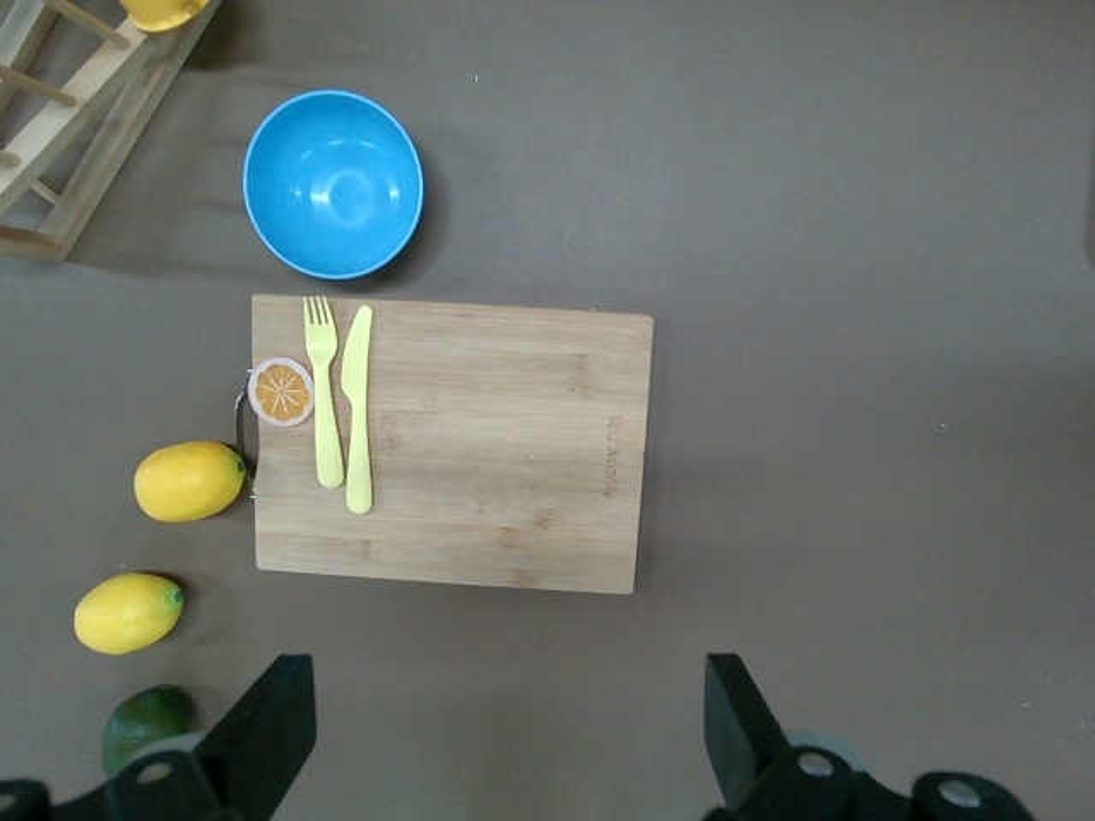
width check, the orange at x=279, y=385 vs 90 millimeters: is it wider
True or false?
Answer: false
Find the depth of the cutting board. Give it in millimetres.
Answer: Around 546 millimeters.
